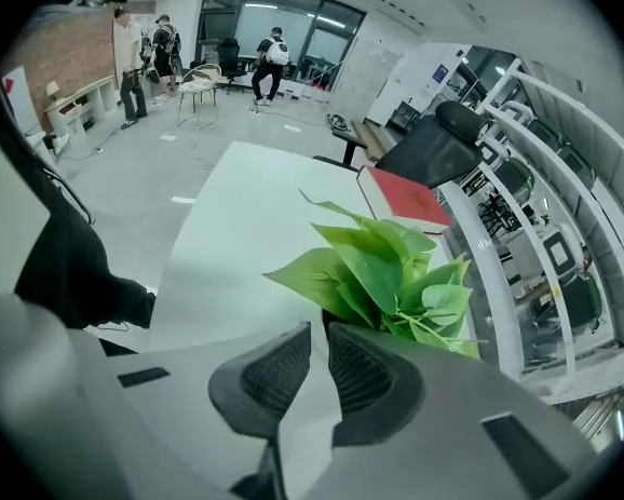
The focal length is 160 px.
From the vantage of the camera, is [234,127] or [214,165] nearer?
[214,165]

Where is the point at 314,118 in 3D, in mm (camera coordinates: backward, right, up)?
(-2597, 40, 2534)

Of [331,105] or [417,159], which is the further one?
[331,105]

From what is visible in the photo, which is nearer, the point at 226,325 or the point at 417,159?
the point at 226,325

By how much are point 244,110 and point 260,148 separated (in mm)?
2789

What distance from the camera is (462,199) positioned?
4.062 ft

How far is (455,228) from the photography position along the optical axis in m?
1.489

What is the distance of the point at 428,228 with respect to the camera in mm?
362

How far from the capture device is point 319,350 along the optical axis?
0.192 meters

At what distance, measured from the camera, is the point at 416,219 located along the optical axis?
0.319m

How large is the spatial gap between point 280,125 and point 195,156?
1.372 meters

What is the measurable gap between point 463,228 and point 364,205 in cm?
118.2

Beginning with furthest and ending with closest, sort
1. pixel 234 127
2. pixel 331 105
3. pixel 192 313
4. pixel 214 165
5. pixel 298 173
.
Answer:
pixel 331 105 → pixel 234 127 → pixel 214 165 → pixel 298 173 → pixel 192 313

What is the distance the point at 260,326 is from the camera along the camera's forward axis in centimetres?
18.5

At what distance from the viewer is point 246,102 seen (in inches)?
88.06

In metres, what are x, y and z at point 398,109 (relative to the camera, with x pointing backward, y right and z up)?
(-2.906, 2.126, 3.437)

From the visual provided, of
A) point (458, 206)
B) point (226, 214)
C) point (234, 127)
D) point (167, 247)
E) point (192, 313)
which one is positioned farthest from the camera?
point (234, 127)

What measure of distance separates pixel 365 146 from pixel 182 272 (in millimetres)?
1126

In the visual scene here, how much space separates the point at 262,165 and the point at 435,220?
43.6cm

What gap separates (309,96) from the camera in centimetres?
281.2

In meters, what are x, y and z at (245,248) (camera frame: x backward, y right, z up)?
(-0.225, -0.095, 0.001)

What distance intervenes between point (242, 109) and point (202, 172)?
1794 millimetres

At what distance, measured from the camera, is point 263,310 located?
194 millimetres
